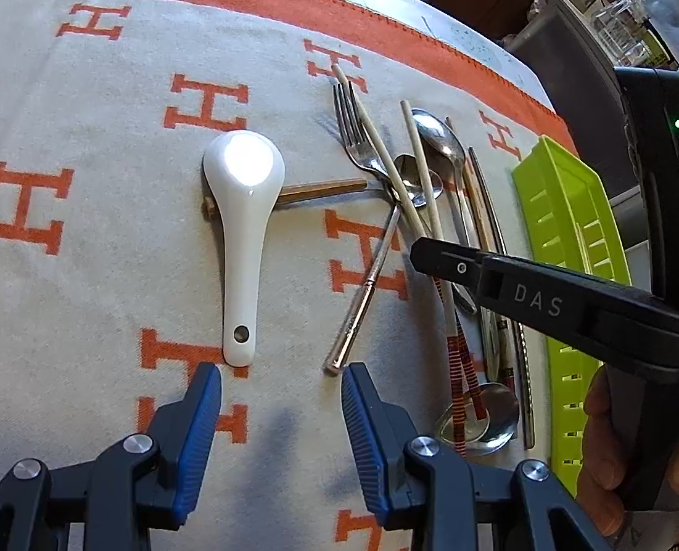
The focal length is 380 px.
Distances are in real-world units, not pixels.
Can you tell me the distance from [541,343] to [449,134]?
0.547 feet

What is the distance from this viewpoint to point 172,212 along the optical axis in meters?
0.160

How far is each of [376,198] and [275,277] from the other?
0.268 feet

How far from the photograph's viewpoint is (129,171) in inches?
6.10

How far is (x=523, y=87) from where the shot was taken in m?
0.421

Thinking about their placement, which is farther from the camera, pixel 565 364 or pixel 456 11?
pixel 456 11

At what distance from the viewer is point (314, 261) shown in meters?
0.185

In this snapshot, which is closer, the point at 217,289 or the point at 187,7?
the point at 217,289

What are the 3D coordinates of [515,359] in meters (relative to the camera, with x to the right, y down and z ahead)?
(0.122, 0.055, 0.236)

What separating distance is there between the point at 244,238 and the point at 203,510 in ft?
0.387

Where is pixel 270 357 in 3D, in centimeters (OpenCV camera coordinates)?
(-2.9, 3.6, 16.0)

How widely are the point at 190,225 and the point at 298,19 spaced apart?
0.204 metres

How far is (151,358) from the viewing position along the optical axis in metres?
0.137

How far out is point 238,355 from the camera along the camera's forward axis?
0.151m

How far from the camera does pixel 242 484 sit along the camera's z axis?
5.40 inches

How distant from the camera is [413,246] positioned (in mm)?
203

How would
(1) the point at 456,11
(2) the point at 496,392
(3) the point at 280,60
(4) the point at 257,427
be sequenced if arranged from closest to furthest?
(4) the point at 257,427 → (2) the point at 496,392 → (3) the point at 280,60 → (1) the point at 456,11

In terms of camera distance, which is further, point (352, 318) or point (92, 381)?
point (352, 318)

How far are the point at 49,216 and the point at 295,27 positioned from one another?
0.222 metres

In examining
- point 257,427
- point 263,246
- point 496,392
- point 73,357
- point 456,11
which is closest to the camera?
point 73,357

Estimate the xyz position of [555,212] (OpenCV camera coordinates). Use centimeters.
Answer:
(17.0, -4.8, 25.9)

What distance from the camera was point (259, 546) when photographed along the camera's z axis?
131mm

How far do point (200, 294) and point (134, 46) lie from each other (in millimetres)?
165
